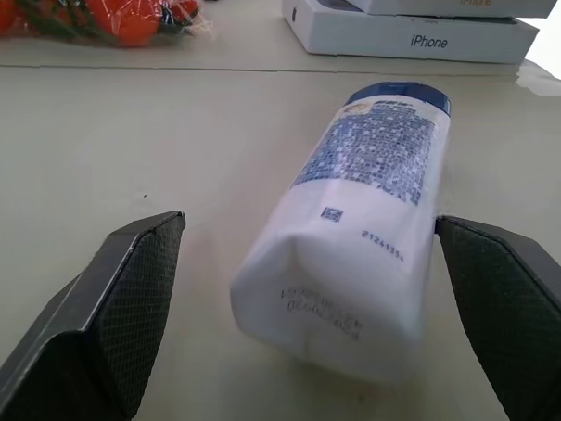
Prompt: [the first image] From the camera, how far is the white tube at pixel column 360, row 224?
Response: 8.0 cm

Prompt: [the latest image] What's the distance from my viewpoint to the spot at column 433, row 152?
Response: 11.6 cm

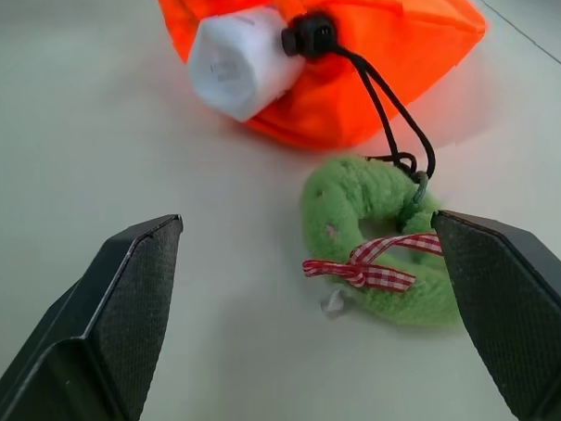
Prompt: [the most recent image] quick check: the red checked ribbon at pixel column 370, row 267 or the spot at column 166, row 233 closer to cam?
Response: The spot at column 166, row 233

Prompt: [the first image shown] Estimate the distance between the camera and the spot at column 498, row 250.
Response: 7.4 cm

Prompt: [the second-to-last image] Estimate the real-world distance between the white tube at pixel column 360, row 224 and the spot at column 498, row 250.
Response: 2.7 cm

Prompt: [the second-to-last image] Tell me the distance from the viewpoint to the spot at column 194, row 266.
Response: 10.5 cm

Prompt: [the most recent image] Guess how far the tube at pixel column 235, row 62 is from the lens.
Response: 14.4 cm

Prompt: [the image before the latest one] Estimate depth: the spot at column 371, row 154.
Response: 10.5 cm

